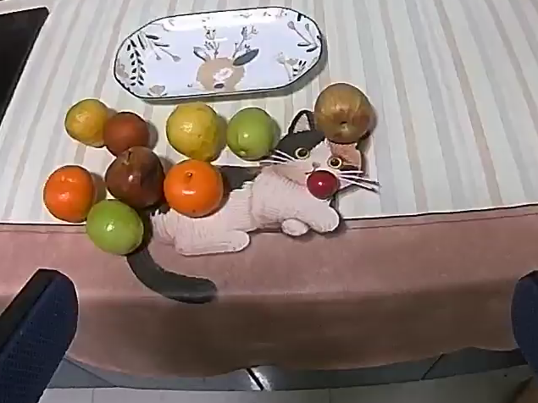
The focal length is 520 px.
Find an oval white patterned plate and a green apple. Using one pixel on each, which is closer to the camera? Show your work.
Oval white patterned plate: at (247, 51), depth ≈ 70.8 cm
Green apple: at (252, 135), depth ≈ 58.0 cm
Depths: 58.0 < 70.8
Closer to the camera: green apple
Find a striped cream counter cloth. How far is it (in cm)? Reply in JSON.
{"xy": [511, 157], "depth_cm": 58.1}
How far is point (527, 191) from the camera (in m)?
0.551
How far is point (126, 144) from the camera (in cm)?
58.4
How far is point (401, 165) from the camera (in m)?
0.586
